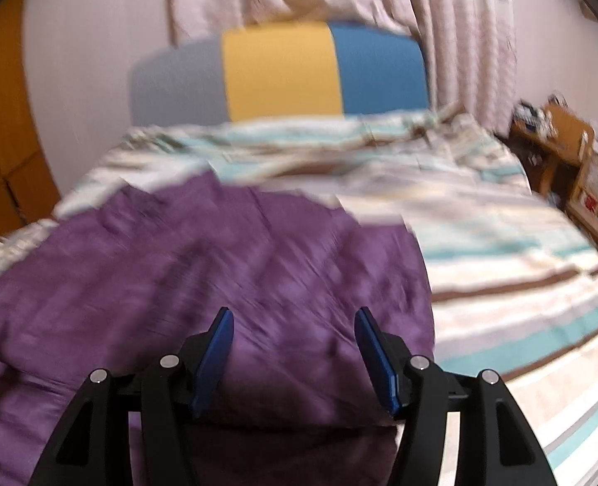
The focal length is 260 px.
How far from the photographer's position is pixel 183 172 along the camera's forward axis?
1.487ft

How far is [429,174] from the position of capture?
0.32 meters

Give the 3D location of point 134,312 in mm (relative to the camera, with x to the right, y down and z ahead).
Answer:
(-137, 58, 176)

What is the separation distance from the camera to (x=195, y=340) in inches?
3.34

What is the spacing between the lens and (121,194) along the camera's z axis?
29.4 cm

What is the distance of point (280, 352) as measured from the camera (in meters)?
0.15

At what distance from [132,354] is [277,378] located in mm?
109

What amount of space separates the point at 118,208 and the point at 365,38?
966 millimetres

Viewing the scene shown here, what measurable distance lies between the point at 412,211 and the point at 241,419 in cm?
26.6

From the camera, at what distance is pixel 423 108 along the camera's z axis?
0.84 meters

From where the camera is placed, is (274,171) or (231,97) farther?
(231,97)

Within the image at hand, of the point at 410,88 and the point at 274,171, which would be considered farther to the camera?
the point at 410,88

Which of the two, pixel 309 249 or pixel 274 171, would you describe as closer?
pixel 309 249

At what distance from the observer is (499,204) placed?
11.46 inches

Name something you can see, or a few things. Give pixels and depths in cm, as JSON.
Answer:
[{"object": "bed", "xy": [500, 238], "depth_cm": 22.7}]

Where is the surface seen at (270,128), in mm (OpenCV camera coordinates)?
(-88, -367, 757)

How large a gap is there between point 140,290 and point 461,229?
338 millimetres

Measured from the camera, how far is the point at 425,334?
14.9 centimetres
